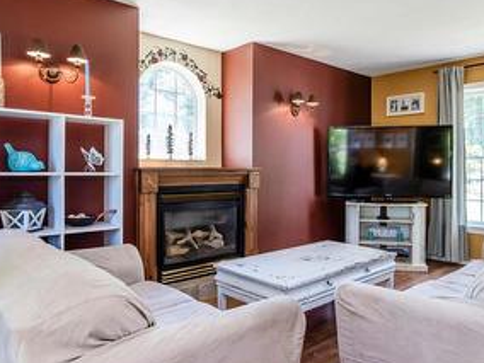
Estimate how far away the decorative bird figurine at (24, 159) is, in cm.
233.5
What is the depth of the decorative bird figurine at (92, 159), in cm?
268.9
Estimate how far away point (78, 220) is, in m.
2.500
